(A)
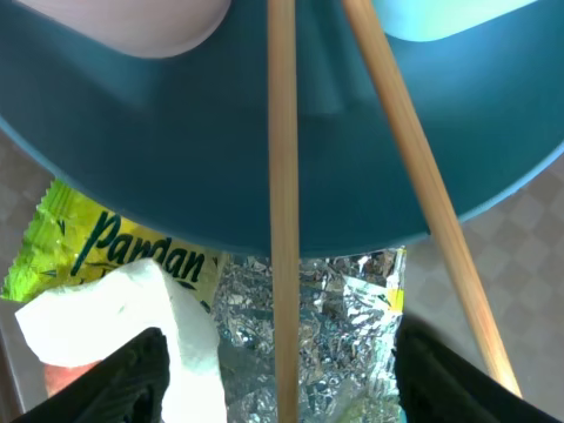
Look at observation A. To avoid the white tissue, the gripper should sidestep right.
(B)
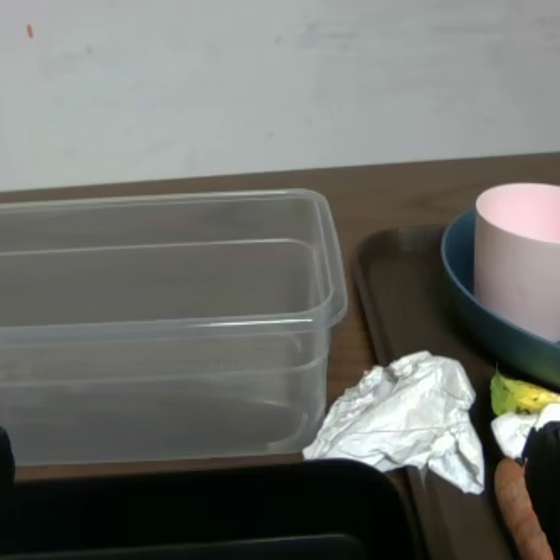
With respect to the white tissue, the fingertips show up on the left side of the frame.
